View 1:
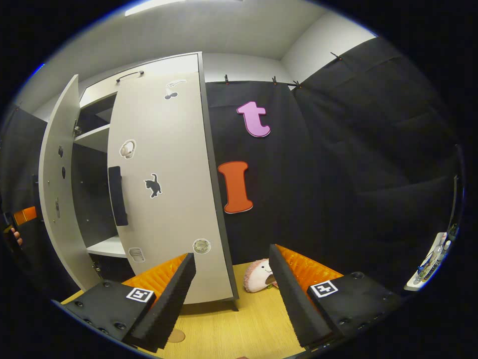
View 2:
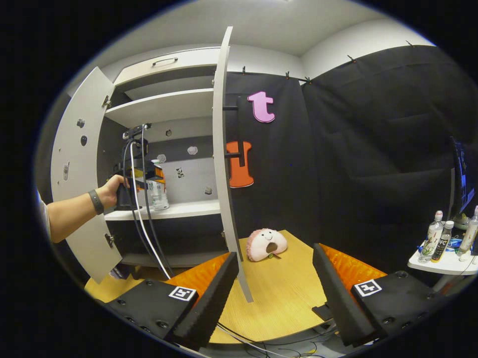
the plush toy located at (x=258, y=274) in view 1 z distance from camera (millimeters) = 591
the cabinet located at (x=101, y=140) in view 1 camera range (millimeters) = 413
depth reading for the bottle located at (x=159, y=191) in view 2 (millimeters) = 561
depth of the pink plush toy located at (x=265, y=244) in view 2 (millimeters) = 716
